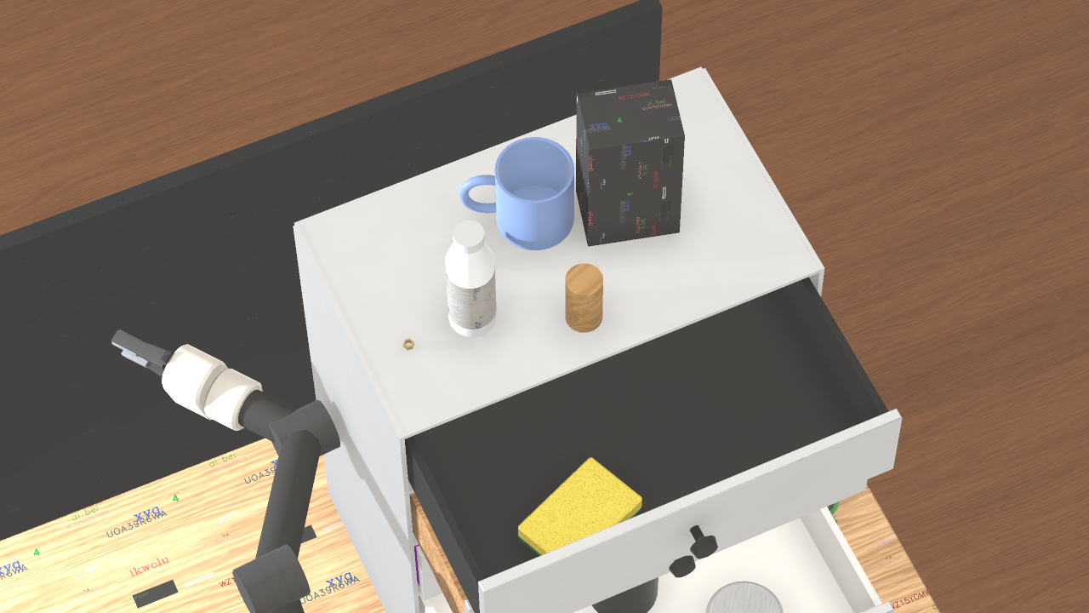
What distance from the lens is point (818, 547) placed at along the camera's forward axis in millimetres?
3584

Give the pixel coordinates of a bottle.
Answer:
(470, 281)

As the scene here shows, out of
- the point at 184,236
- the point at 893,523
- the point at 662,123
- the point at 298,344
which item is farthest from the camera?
the point at 893,523

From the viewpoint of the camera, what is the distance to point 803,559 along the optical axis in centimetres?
358.0

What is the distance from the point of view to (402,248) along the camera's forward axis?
3263 mm

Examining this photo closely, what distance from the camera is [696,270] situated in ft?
10.654

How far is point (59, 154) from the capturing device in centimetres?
514.3

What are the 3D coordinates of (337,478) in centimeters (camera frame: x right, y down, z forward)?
(-23.3, 19.4, 365.2)

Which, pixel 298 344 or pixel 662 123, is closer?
pixel 662 123

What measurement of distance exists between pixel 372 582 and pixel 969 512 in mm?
1374

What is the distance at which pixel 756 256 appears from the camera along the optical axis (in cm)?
325.5

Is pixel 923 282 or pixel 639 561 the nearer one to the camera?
pixel 639 561

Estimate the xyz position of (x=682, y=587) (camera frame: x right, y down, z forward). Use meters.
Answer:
(0.152, 0.309, 3.563)

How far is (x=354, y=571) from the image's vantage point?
12.178 feet

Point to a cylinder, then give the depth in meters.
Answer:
(584, 297), 3.153 meters

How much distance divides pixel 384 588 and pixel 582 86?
0.704m

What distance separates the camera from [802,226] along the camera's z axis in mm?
5064

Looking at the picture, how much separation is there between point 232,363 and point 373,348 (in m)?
0.950

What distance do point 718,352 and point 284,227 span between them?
78.8 cm
